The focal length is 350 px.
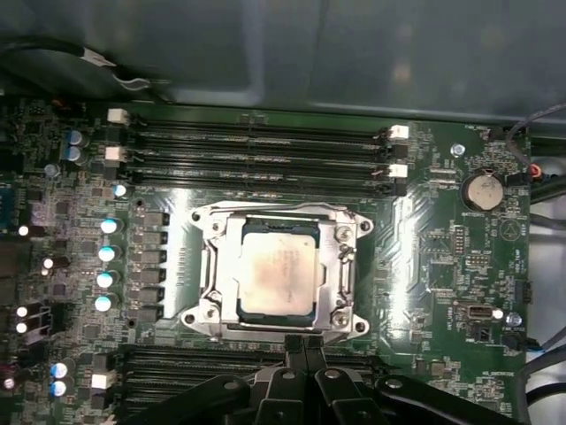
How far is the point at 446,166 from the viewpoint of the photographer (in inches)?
7.87

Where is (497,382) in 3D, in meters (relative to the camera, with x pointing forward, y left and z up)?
(0.195, -0.122, -0.094)

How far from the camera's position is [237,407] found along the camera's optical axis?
0.344 ft

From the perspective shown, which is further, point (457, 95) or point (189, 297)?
point (189, 297)

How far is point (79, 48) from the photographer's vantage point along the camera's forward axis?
148 millimetres

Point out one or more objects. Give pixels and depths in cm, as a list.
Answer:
- cpu cover [335,266]: 18.9 cm

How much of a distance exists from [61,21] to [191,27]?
0.05 m

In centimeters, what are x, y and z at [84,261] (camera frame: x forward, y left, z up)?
(19.2, 10.8, -2.5)

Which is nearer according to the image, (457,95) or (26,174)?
(457,95)

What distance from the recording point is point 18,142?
194 mm

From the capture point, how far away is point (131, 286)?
0.629 ft

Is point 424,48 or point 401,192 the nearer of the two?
point 424,48

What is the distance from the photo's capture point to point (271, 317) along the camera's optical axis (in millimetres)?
190

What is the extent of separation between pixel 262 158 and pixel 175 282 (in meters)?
0.08

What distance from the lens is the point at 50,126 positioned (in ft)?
0.64

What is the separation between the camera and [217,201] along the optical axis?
7.67 inches

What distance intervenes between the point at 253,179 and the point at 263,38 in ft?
0.26

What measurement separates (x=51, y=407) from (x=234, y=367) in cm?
10.2
